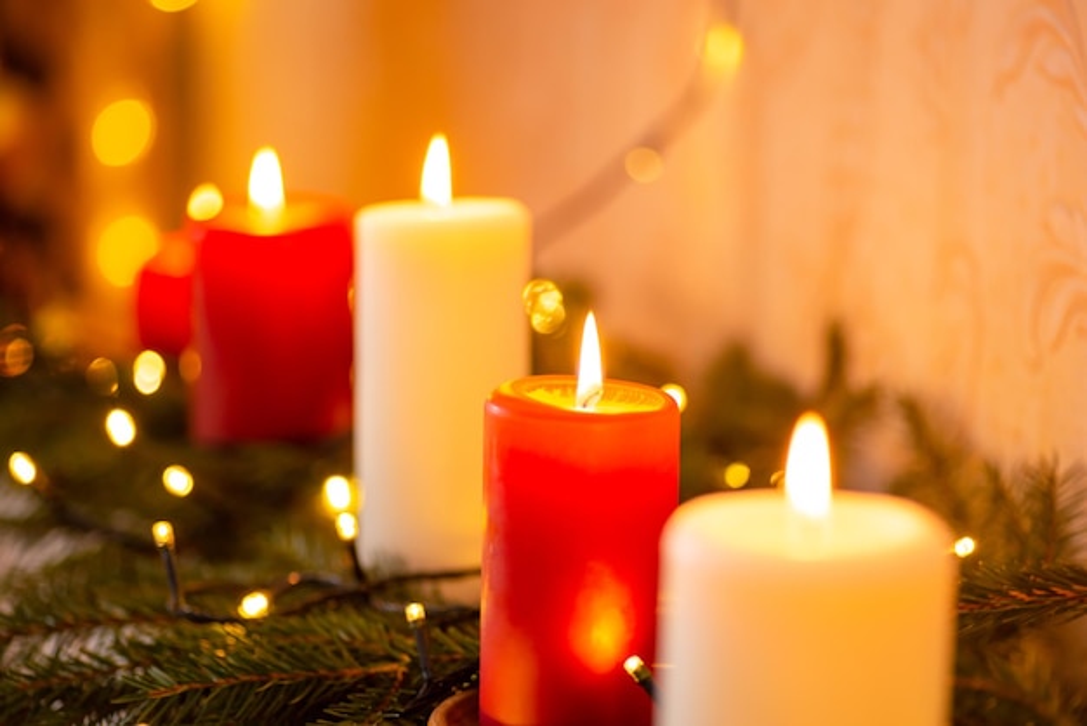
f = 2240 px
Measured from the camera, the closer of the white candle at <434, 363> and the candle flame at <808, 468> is the candle flame.
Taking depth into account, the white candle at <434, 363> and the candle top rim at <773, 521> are 248 mm apart.
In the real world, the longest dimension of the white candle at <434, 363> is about 152 mm.
